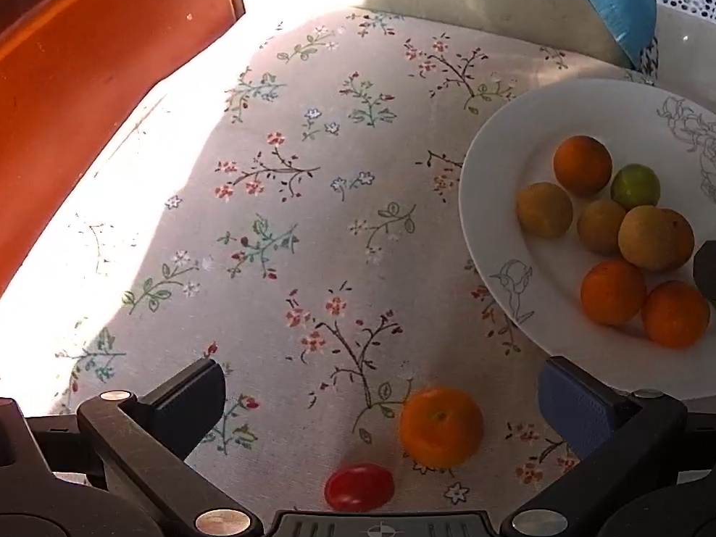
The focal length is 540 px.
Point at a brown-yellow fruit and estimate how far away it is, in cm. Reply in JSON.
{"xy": [545, 213], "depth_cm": 25.0}
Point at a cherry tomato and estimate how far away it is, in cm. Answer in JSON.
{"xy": [359, 488], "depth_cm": 18.9}
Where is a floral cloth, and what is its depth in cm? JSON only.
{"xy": [267, 222], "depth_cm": 28.7}
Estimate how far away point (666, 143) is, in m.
0.296
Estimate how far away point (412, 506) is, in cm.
19.6
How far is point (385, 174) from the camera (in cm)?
30.0
